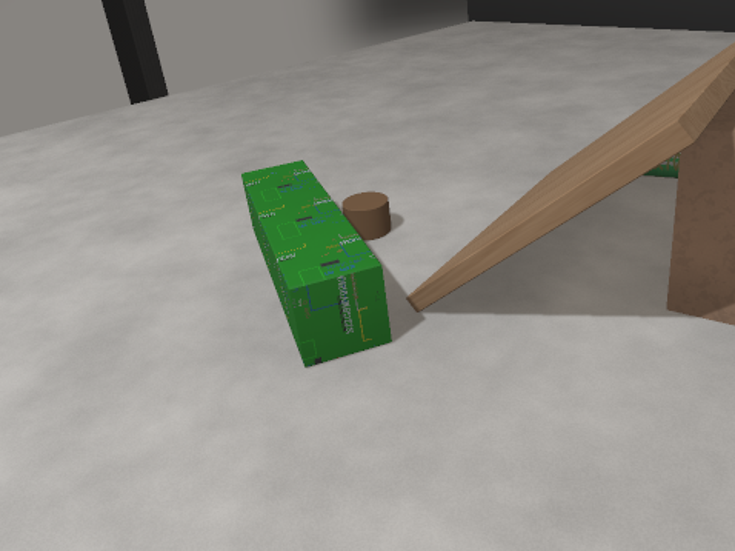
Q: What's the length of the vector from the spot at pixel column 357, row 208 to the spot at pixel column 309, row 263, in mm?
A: 108
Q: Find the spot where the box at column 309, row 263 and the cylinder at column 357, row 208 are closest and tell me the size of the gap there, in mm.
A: 13
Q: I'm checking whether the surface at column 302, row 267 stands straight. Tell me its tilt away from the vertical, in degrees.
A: 90
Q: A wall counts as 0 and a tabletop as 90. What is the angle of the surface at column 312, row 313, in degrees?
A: 0
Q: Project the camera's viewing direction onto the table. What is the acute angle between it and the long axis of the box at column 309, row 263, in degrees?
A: 14
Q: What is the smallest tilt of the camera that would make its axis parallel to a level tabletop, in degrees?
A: 29
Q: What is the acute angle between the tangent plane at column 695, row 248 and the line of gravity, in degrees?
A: 0
